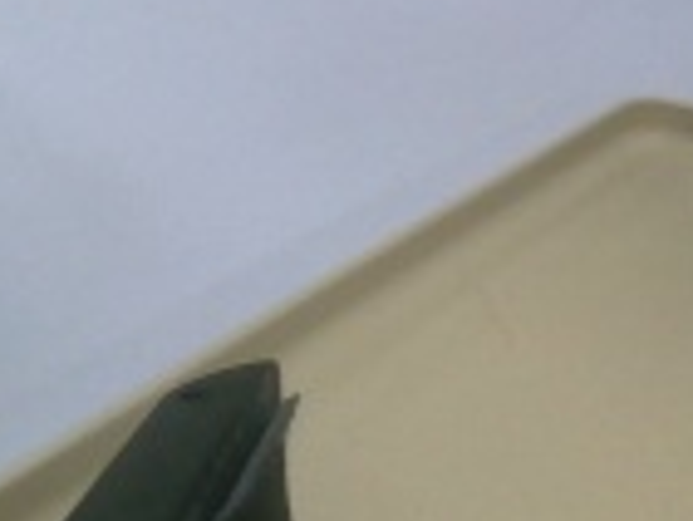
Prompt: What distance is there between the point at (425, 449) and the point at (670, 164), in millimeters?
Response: 179

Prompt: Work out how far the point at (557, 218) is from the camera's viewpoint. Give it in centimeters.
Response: 31.6

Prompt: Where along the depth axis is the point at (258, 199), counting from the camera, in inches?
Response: 11.7

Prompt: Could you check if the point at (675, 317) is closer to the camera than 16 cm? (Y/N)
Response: N

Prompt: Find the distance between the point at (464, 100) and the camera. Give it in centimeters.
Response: 37.1

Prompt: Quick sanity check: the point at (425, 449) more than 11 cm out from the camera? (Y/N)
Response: Y

